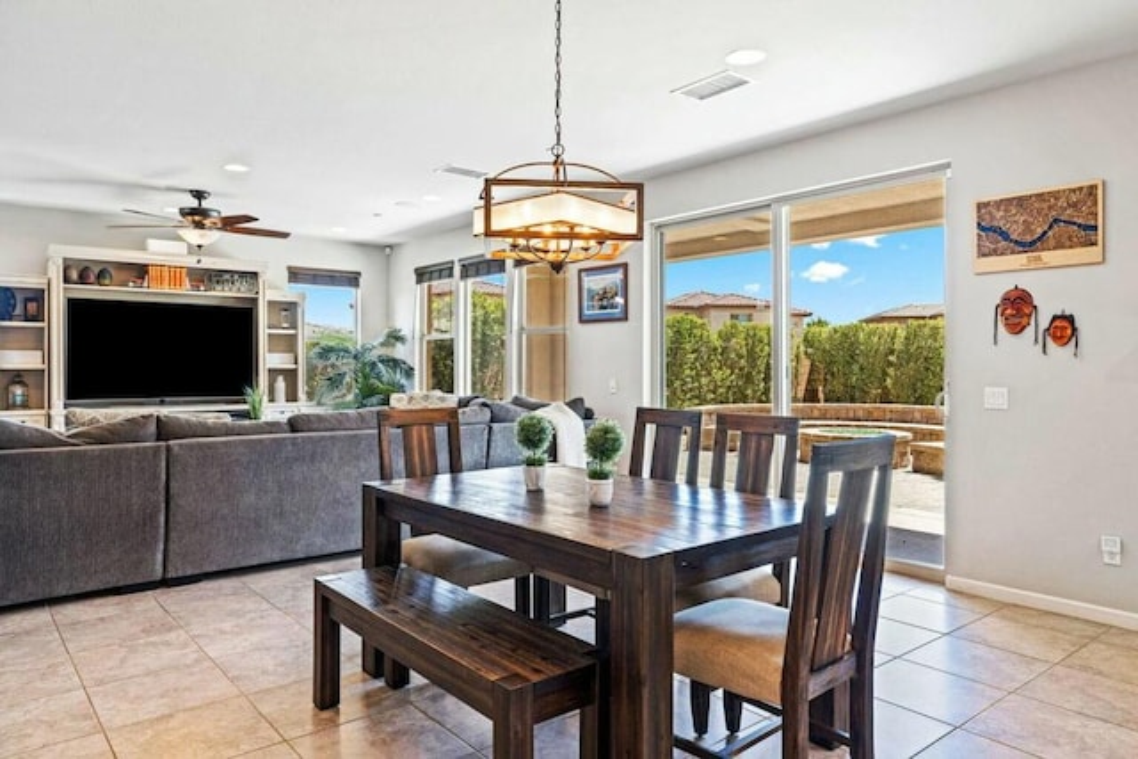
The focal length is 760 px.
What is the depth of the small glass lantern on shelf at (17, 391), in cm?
712.5
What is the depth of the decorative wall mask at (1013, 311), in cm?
393.8
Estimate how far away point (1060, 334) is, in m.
3.773
